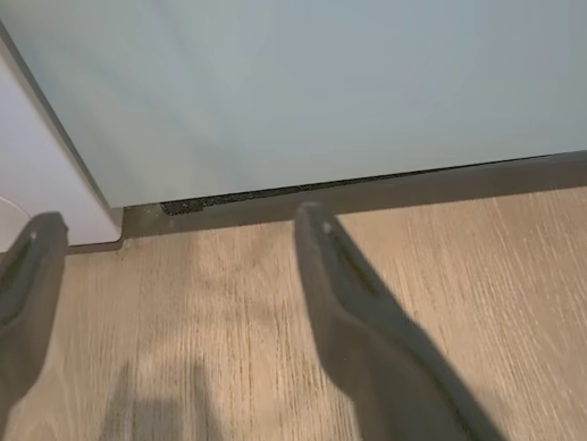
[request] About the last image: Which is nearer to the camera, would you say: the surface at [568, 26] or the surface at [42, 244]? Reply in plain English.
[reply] The surface at [42, 244].
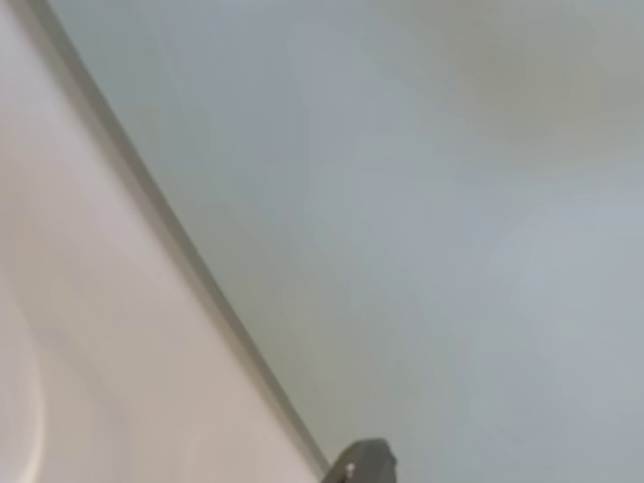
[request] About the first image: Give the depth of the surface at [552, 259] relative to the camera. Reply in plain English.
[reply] Its depth is about 45.6cm.
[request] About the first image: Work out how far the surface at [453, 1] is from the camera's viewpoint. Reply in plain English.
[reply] The depth is 26.2cm.
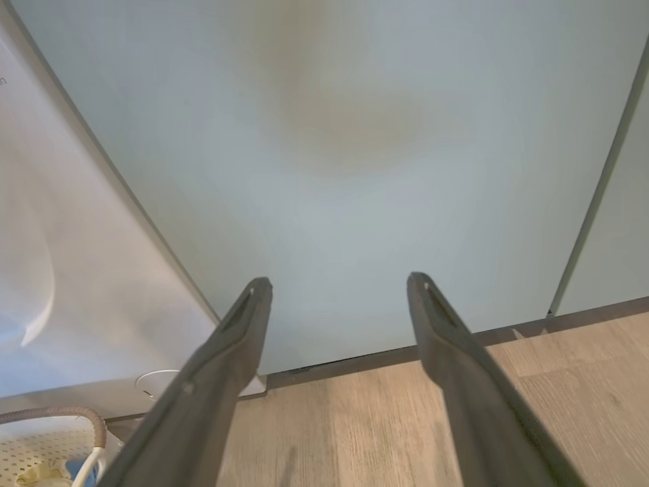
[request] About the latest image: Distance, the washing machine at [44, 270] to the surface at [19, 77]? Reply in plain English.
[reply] Looks like 18.9cm.
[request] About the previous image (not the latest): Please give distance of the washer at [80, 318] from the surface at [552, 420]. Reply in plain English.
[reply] Around 24.0cm, point to point.
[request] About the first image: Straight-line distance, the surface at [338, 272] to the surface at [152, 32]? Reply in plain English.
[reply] Around 19.9cm, point to point.
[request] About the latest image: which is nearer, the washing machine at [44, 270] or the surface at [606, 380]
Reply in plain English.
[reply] the washing machine at [44, 270]
